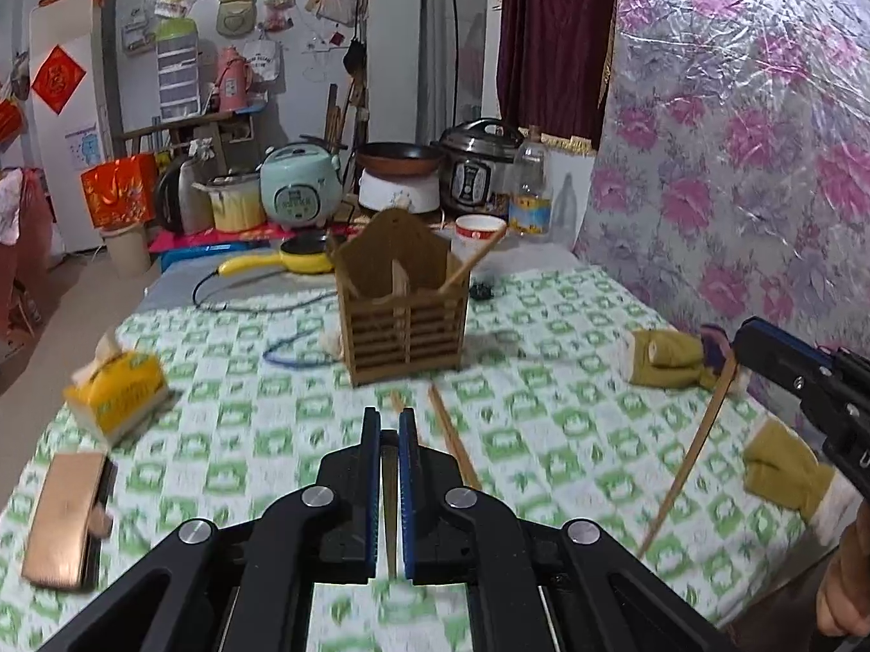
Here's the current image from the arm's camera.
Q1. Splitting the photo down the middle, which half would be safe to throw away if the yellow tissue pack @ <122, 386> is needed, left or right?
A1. Right.

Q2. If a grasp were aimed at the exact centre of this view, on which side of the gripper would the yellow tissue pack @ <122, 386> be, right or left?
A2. Left.

